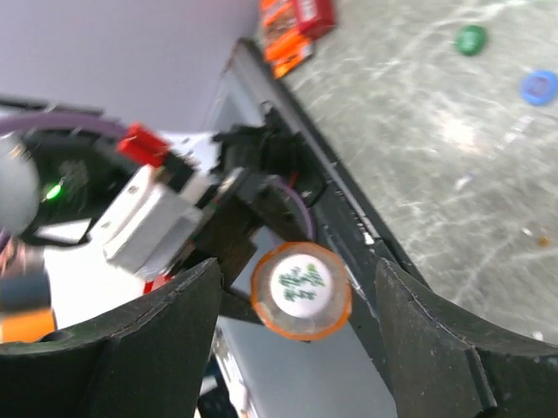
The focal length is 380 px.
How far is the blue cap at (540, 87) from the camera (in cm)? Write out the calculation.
Physical size: about 3.3 cm
Opposite edges: (540, 70), (540, 105)
Size in the image = 105 - 70 = 35 px
Distance = focal length * physical size / size in the image = 380 * 3.3 / 35 = 35.8 cm
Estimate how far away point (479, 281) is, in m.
0.43
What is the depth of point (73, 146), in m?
0.23
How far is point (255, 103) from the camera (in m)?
0.73
